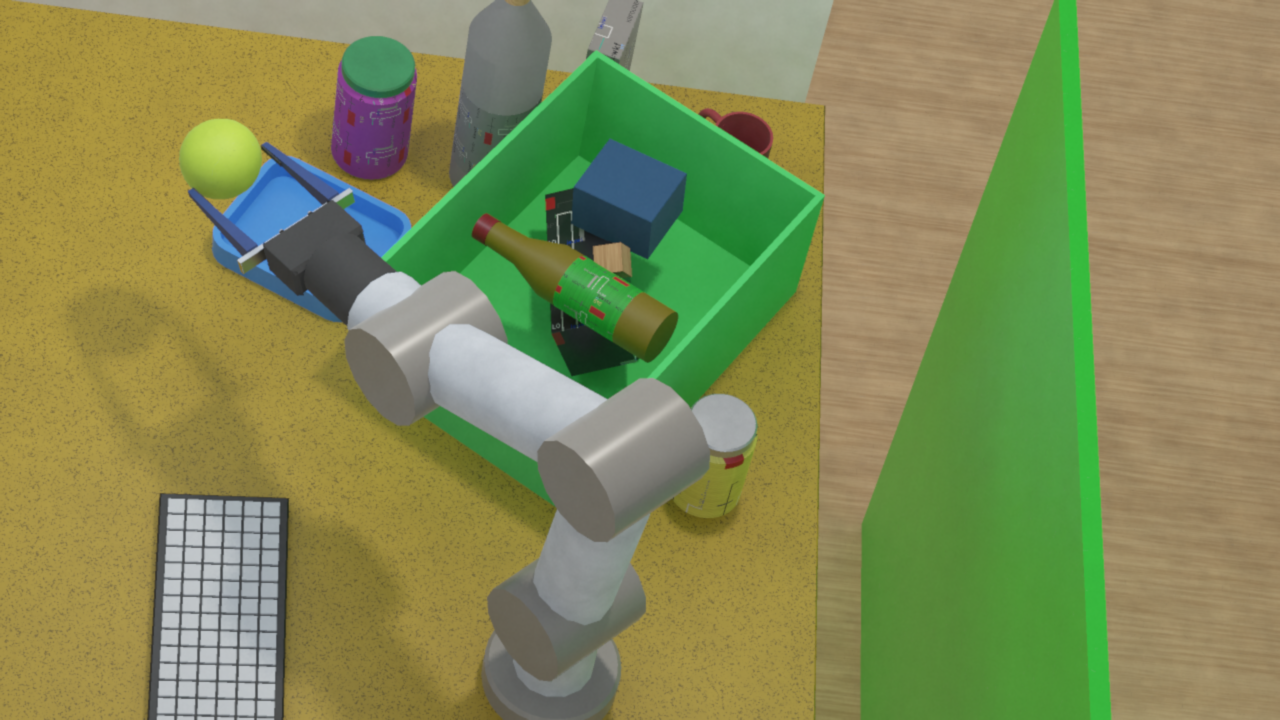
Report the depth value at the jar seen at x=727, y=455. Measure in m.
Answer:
3.06
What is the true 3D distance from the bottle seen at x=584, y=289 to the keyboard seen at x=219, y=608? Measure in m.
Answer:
0.49
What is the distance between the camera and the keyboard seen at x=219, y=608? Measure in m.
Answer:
3.00
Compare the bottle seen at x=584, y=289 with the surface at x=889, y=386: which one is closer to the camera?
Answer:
bottle seen at x=584, y=289
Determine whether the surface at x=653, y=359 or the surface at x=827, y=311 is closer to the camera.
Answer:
surface at x=653, y=359
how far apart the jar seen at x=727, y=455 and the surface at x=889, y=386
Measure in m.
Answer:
1.35
